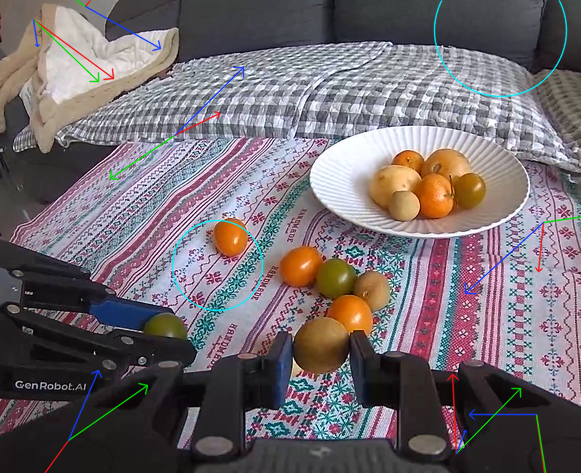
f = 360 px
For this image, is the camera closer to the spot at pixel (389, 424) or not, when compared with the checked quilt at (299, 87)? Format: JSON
{"estimate": true}

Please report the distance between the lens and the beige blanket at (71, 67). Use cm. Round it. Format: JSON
{"estimate_cm": 105}

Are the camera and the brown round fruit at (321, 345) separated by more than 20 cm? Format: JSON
{"estimate": false}

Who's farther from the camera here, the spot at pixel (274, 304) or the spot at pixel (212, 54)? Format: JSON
{"estimate": "spot at pixel (212, 54)"}

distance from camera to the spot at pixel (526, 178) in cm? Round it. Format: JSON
{"estimate_cm": 28}

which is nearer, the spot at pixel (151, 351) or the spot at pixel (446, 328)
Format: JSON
{"estimate": "spot at pixel (151, 351)"}

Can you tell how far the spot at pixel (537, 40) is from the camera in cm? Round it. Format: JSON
{"estimate_cm": 62}

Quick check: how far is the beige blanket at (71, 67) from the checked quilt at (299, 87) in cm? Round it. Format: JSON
{"estimate_cm": 107}

